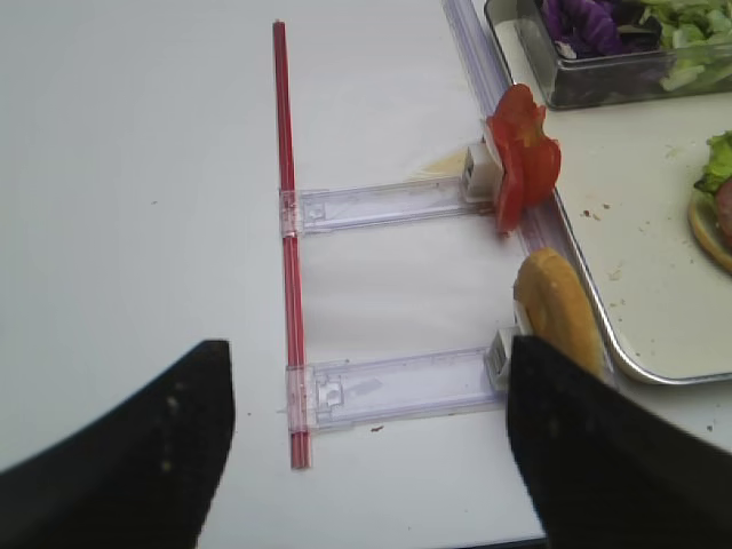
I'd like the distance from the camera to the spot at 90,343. Approximately 357 mm.
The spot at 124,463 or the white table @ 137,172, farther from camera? The white table @ 137,172.
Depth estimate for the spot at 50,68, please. Approximately 508 mm.
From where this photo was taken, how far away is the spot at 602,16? Approximately 451 mm.
